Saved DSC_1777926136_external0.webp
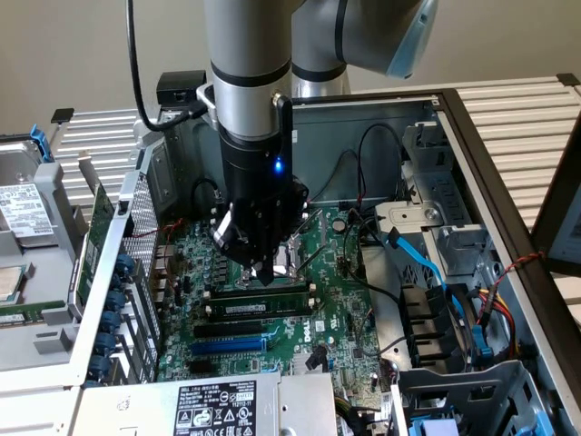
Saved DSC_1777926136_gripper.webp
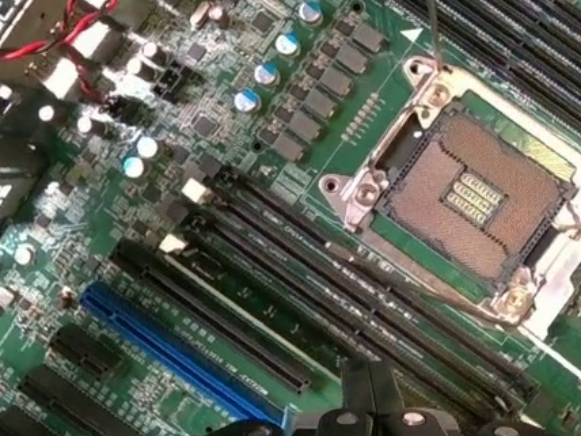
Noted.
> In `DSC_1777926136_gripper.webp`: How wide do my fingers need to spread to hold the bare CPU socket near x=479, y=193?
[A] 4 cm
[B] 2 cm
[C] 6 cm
[C]
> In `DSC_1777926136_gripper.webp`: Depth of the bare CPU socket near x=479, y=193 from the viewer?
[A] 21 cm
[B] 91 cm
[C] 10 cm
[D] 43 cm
[A]
